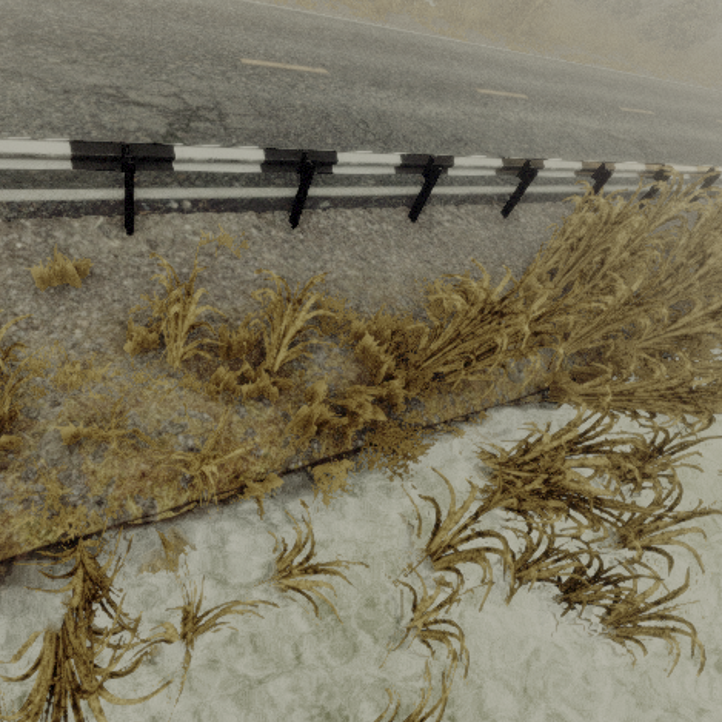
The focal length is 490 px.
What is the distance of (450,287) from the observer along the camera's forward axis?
19.3 ft

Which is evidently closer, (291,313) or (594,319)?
(291,313)

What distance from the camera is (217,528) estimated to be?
4019 mm

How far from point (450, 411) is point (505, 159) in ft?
14.9

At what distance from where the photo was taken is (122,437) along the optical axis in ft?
12.5

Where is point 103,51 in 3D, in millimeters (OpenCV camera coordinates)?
(-3876, -4652, 6950)

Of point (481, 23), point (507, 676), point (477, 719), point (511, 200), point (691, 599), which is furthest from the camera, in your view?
point (481, 23)

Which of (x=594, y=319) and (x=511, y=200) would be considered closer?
(x=594, y=319)

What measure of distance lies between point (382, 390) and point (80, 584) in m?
2.81

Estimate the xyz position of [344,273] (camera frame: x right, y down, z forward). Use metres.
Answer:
(-0.24, -1.09, 6.09)

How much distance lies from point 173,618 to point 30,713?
1480 mm

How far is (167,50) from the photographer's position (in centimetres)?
766

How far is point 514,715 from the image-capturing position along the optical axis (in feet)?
14.5

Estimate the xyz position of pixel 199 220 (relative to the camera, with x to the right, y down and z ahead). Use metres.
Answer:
(-1.95, -1.68, 5.69)

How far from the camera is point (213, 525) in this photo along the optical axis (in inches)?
157

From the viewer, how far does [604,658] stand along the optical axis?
5.06m

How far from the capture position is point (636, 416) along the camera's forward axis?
533 cm

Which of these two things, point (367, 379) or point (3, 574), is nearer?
point (3, 574)

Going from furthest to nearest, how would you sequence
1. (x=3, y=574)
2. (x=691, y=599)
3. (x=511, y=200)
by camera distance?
(x=511, y=200) → (x=691, y=599) → (x=3, y=574)

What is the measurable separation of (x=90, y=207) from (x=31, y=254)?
890 millimetres

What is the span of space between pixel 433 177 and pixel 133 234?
4057mm

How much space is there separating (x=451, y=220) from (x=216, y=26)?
6004 millimetres

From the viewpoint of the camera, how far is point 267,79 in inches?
324
